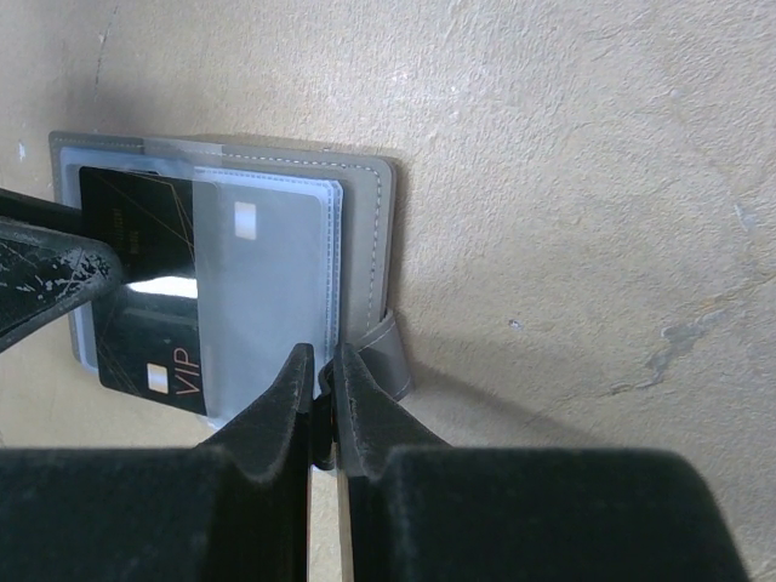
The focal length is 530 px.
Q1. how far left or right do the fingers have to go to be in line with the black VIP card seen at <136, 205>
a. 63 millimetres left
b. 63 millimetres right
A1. a. 63 millimetres left

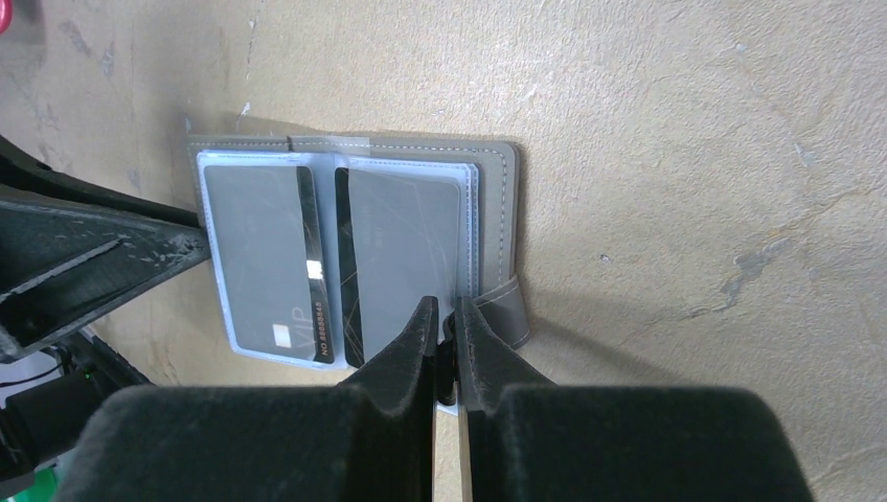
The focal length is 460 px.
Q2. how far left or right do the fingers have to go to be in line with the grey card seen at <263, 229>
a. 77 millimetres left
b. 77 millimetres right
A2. a. 77 millimetres left

